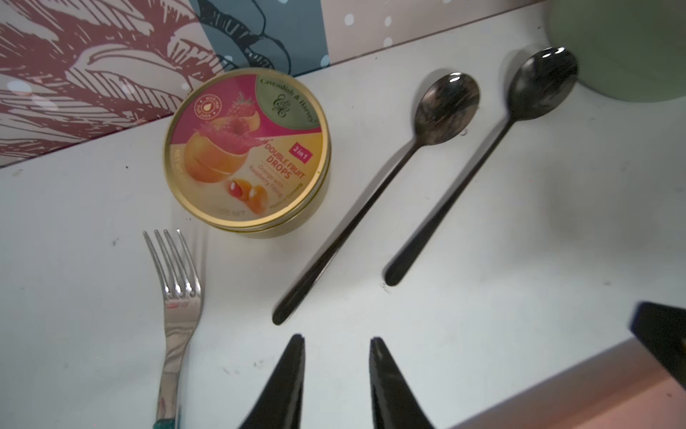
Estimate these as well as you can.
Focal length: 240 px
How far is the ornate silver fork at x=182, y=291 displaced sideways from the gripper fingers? Close to 10.4 centimetres to the left.
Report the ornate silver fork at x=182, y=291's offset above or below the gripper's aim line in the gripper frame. Move 2.9 centimetres down.
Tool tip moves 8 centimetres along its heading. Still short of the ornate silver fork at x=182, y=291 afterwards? No.
